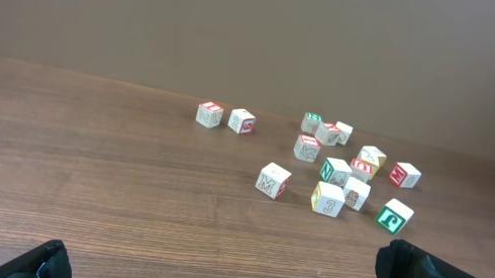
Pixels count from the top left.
[request] Pushing the white cube @ (327, 197) rightward: does that bring it nearer the image centre?
[reply] no
[request] Which way should the gripper move sideways to bump into the white cube @ (327, 197), left or right, from the camera's view?
[reply] right
